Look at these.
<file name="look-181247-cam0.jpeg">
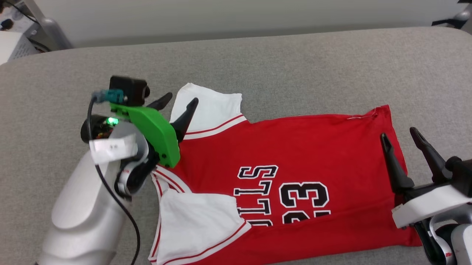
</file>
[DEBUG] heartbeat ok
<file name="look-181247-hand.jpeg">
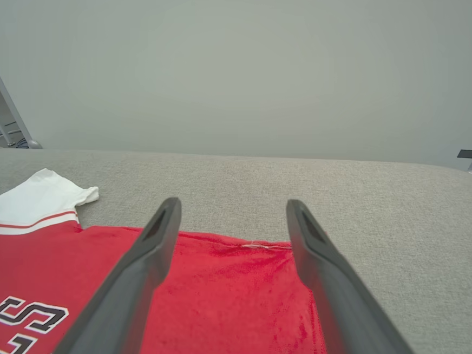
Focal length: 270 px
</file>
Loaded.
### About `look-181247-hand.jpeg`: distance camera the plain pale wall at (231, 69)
561 mm

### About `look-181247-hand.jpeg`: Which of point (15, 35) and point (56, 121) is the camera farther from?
point (56, 121)

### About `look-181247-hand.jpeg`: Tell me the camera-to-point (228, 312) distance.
215 mm

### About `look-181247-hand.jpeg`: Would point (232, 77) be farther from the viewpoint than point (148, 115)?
no

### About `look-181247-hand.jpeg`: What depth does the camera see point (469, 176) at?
405 mm

